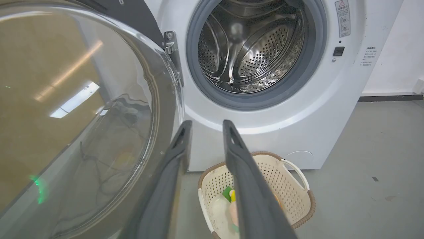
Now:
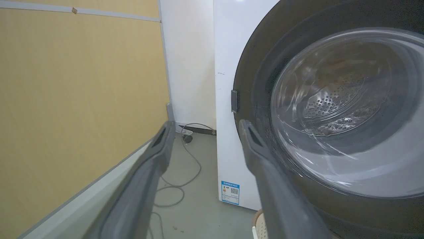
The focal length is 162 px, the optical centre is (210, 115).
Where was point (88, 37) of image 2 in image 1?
out of view
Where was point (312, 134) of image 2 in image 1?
[246, 93]
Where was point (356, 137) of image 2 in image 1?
[284, 90]
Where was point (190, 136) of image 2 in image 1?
[135, 116]
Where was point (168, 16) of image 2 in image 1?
out of view
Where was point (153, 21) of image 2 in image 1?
out of view
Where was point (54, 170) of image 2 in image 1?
out of view
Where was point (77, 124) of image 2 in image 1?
out of view
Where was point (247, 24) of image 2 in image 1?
out of view
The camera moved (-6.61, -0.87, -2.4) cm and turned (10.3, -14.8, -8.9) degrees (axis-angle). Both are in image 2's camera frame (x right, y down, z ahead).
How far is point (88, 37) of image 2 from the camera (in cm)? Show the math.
Match in image 1: out of view, so can't triangulate
Depth by eye ≈ 61.8 cm
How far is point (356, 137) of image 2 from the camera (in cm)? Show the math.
Match in image 1: (284, 90)
Lens distortion: too large to triangulate
Depth by eye ≈ 41.4 cm
